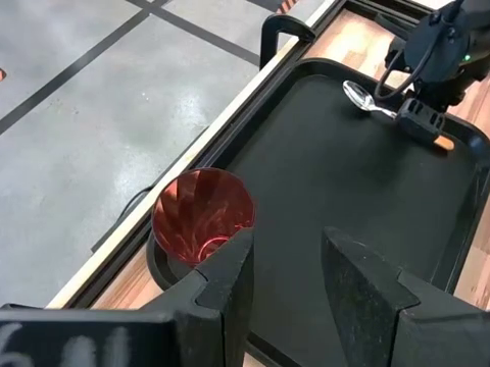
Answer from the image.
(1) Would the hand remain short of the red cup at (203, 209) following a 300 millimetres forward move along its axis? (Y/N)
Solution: N
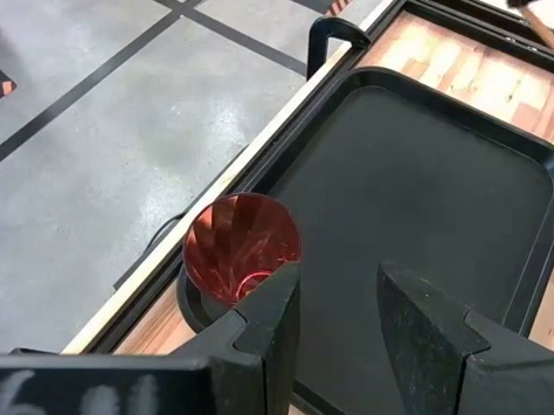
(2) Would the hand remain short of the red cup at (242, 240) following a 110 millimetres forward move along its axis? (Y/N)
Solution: Y
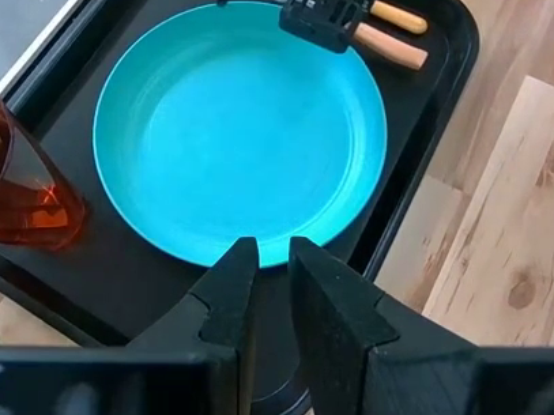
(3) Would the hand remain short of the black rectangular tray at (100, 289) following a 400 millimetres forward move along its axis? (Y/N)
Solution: N
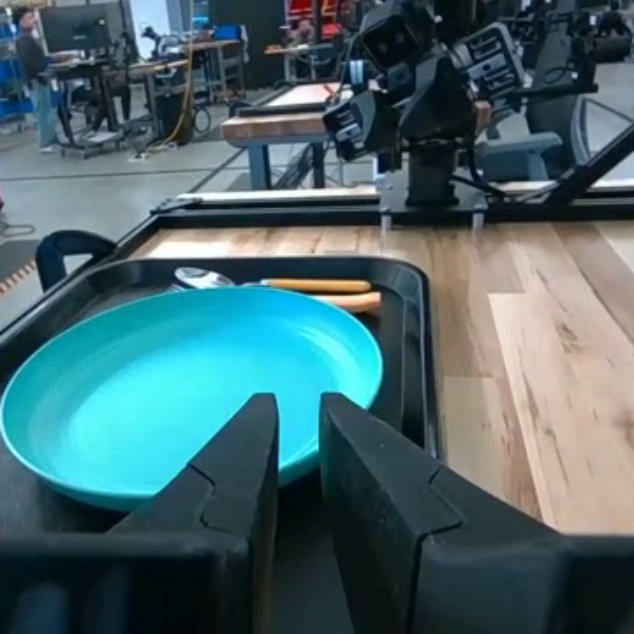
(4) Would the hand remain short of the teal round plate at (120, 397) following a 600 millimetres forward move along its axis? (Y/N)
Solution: N
